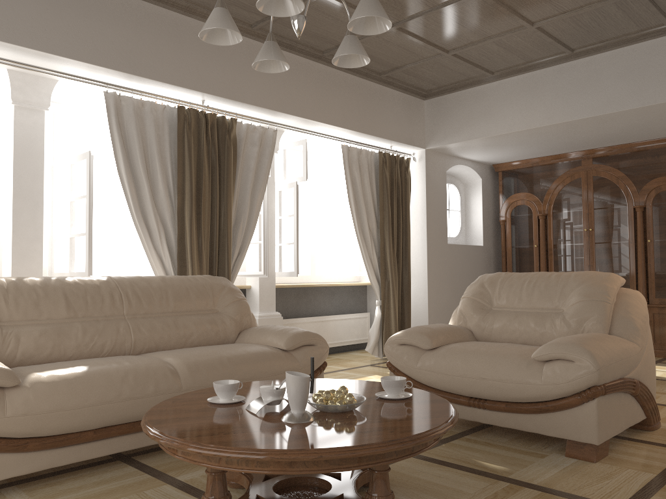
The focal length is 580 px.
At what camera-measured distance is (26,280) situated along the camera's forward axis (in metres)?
3.08

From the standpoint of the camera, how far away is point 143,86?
4276 millimetres

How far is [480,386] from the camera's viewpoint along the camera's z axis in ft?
10.1

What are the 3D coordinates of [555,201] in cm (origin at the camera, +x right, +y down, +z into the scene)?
(266, -58, 689)

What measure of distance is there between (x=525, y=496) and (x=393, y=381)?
0.70m

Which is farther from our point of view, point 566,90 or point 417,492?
point 566,90

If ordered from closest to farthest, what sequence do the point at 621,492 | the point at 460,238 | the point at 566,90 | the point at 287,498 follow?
the point at 287,498 < the point at 621,492 < the point at 566,90 < the point at 460,238

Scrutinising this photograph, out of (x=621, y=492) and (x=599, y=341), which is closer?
(x=621, y=492)

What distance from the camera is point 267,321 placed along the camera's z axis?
5407 millimetres

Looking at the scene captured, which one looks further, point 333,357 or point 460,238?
point 460,238

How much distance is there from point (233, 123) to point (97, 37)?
1223 mm

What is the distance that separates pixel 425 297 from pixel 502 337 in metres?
2.86

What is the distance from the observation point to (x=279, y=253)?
19.0 feet

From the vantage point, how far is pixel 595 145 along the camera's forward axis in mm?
6407

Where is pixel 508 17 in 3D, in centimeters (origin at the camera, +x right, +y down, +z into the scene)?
(138, -182, 454)

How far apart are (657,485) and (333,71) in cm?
429

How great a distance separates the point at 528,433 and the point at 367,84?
3827 millimetres

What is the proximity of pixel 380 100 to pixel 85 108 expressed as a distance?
2845mm

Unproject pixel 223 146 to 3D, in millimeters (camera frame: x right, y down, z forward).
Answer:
(-889, -836, 4679)

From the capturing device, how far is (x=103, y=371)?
2.63 meters

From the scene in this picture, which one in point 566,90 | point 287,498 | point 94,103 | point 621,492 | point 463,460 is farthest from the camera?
point 566,90

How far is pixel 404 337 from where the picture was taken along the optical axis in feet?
11.4

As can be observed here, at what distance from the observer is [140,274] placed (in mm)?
5084
